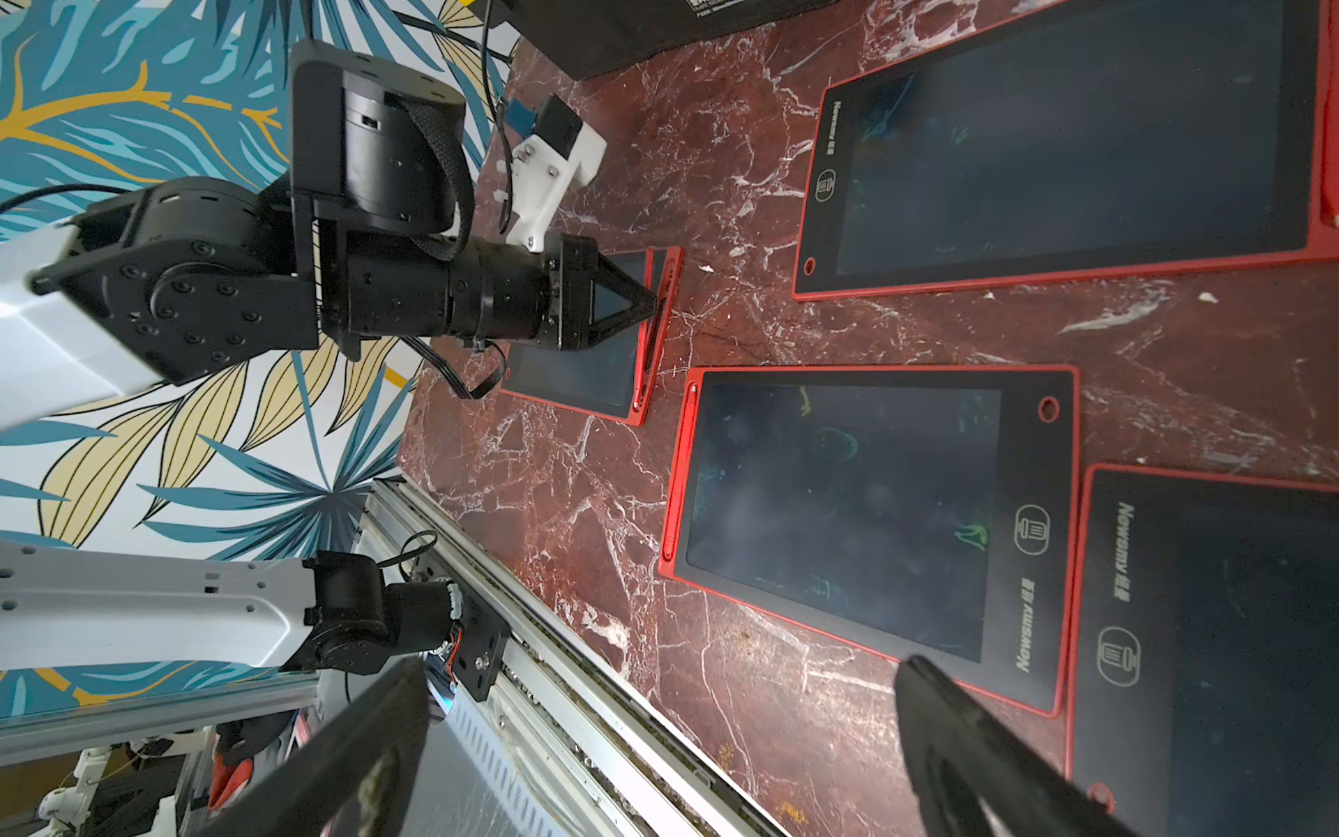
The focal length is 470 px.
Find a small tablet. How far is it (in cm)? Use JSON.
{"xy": [872, 492], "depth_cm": 25.9}
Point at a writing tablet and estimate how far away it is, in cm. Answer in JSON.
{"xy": [1109, 137], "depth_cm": 22.2}
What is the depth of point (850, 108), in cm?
31.2
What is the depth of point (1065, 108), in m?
0.23
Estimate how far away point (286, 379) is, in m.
0.61
